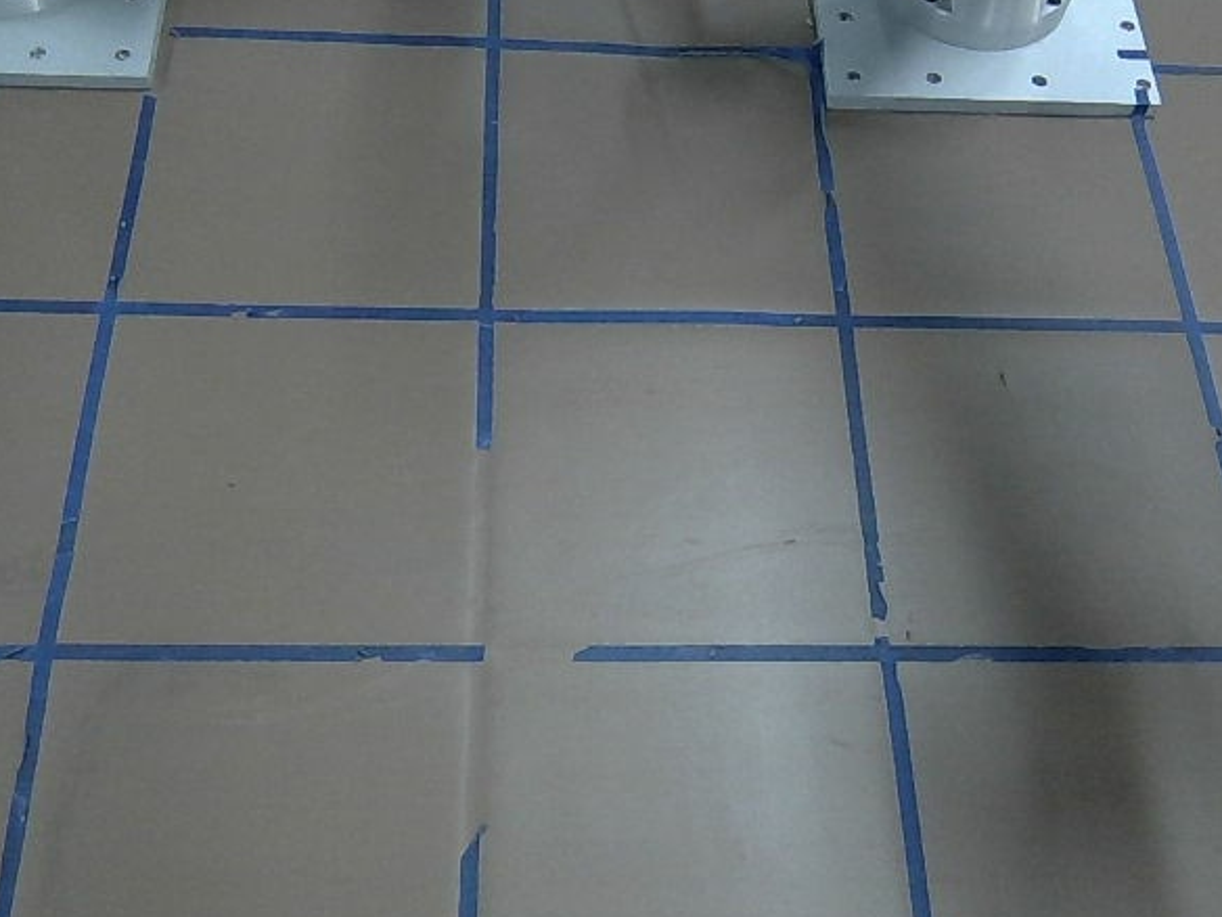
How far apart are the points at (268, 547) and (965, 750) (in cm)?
42.7
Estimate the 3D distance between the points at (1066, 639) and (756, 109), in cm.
44.5
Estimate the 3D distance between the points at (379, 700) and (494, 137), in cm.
42.1
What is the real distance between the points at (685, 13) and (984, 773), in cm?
60.4
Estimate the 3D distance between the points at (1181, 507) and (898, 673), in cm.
22.6
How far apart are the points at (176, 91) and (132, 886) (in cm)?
56.0
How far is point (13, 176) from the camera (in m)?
1.010
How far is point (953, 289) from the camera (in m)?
0.996
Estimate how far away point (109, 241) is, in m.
0.989
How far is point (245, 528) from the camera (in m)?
0.892
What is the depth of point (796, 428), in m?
0.941
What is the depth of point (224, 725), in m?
0.828
